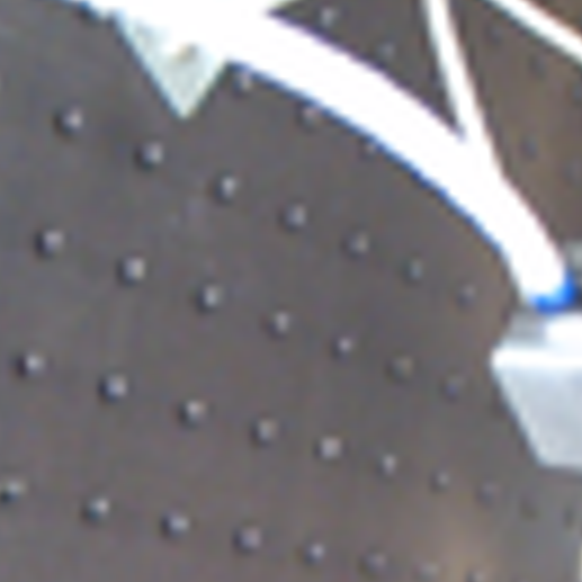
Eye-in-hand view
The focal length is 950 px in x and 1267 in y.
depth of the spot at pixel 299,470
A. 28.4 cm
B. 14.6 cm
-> A.
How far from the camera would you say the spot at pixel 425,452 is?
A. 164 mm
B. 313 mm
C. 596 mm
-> B.
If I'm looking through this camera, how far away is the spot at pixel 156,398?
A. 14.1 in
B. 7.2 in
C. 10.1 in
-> C.
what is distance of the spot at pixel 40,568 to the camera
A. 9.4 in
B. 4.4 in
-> A.
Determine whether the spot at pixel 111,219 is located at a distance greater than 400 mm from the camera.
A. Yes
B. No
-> B.
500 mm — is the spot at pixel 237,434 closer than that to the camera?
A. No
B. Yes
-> B.
